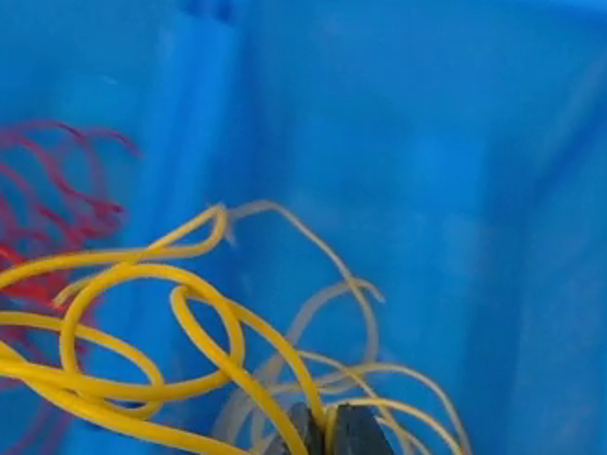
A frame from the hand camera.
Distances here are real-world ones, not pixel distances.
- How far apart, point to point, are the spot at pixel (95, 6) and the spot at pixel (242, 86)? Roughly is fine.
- 8 centimeters
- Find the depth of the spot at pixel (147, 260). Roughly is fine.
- 24 centimeters
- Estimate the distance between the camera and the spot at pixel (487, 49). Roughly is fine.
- 31 centimeters
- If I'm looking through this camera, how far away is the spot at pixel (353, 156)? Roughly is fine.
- 37 centimeters
